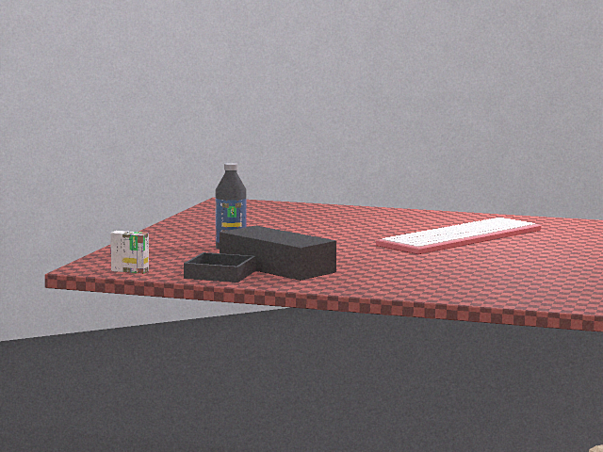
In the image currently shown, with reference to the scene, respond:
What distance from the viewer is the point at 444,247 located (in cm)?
332.5

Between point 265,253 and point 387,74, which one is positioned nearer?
point 265,253

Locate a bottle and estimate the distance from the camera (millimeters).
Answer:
(230,201), 3277 millimeters

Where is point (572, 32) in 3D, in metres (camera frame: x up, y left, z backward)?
(0.830, -1.161, -6.389)

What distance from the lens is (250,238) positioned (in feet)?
10.129

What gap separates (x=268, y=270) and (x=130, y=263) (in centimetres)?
28.2

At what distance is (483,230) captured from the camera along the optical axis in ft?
11.382

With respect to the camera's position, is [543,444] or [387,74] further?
[387,74]

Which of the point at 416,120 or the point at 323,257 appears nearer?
the point at 323,257

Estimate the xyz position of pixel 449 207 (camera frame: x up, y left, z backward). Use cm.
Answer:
(7.7, -62.2, -624.4)

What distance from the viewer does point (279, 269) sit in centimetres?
304.0

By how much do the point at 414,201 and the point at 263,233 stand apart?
306.7 cm

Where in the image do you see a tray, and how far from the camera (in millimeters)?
(220,267), 2985 millimeters

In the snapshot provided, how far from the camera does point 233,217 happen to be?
328.5cm

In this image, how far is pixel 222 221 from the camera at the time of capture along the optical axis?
10.793ft

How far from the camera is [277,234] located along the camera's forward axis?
10.270 feet

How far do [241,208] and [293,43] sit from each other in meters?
2.572

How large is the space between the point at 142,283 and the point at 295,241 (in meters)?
0.324

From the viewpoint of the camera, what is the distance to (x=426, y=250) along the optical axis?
3.284 metres
